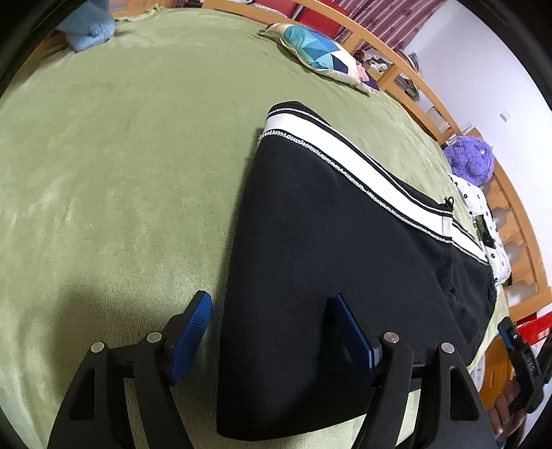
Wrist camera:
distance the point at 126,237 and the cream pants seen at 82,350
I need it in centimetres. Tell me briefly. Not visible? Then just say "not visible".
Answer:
not visible
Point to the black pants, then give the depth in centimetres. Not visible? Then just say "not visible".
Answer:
327,259, 13.2cm
